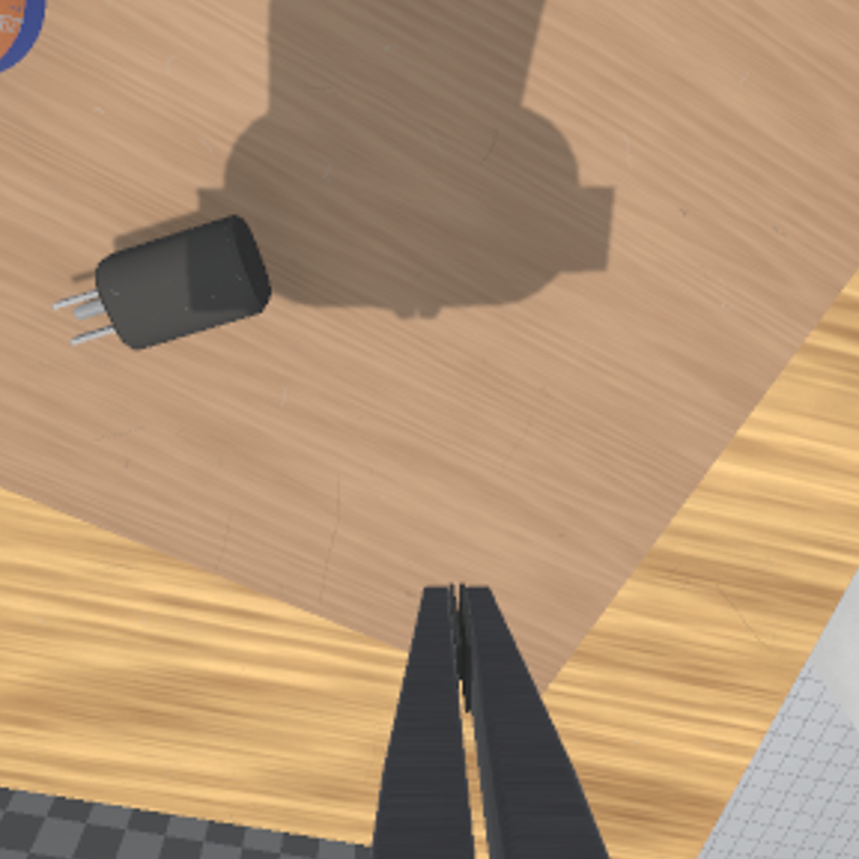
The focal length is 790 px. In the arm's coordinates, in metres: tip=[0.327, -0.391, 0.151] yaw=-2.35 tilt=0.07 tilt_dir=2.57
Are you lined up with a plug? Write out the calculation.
Plug: pixel (177, 284)
Where the gripper would land: (424, 356)
Gap right in the image ≈ -0.078 m
Gap up in the image ≈ 0.035 m
Image right, in the arm's axes = (cos(yaw), sin(yaw)) = (cos(-2.35), sin(-2.35)) = (-0.703, -0.711)
Image up, in the arm's axes = (-sin(yaw), cos(yaw)) = (0.711, -0.703)
Move = gap right × image right + gap up × image up = -0.078 × (-0.703, -0.711) + 0.035 × (0.711, -0.703) = (0.080, 0.031) m
Target = tip + move = (0.327, -0.391) + (0.080, 0.031) = (0.407, -0.360) m
Distance to move = √(0.080² + 0.031²) = 0.086 m
Lined up (within 0.02 m)? 0.086 ≥ 0.02, so no
